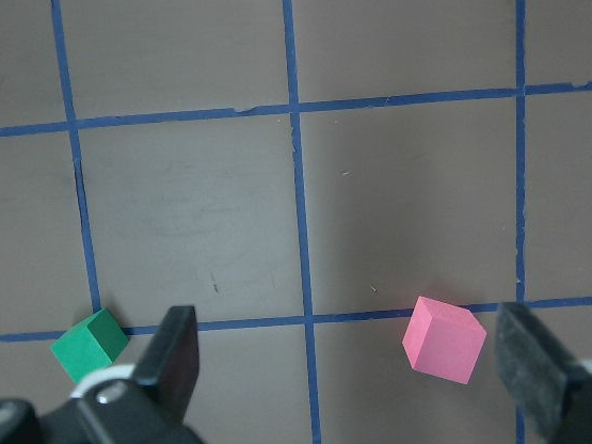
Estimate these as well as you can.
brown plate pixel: Can't see any brown plate
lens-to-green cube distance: 20.4 inches
